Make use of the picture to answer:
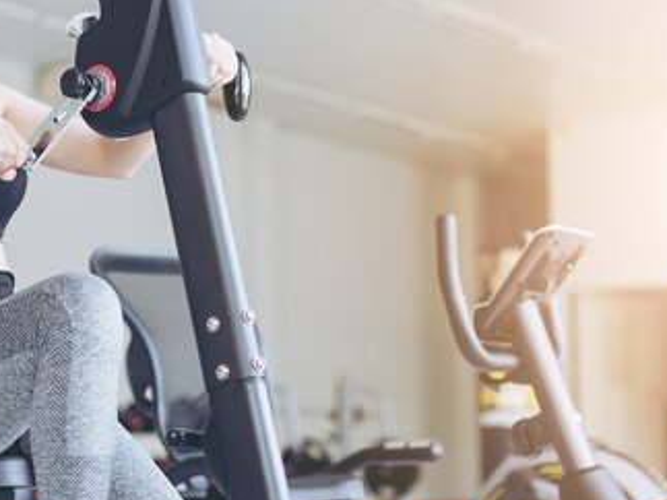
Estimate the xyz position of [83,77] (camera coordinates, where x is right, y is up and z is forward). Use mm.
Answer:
(-264, 183, 1384)

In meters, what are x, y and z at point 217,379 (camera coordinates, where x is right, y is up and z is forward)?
(-0.12, -0.13, 1.35)

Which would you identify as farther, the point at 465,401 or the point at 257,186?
the point at 465,401

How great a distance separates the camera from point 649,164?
9.07m

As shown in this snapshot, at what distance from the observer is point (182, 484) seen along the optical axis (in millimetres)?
2644

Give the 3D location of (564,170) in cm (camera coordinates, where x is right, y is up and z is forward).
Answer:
(163, 56, 954)

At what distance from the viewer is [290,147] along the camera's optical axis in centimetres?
974

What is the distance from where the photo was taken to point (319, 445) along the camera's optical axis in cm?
826

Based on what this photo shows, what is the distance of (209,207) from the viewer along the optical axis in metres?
1.38

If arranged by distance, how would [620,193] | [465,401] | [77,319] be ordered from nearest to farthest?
[77,319]
[620,193]
[465,401]

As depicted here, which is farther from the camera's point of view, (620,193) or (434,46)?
(620,193)

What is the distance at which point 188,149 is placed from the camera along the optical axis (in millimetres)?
1391

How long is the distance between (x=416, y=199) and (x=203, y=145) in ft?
31.7

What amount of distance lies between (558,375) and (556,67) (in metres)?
5.91

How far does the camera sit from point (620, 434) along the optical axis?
932 cm

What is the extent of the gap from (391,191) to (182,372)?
7.73 meters

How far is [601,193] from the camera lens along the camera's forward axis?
9.31 metres

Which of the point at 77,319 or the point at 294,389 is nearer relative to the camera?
the point at 77,319

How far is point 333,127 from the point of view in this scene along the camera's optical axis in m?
9.65

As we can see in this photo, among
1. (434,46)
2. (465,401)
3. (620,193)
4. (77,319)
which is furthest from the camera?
(465,401)

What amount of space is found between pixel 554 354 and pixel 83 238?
5625 mm

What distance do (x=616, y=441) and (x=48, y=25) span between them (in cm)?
486

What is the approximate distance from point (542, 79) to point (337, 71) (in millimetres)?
1286
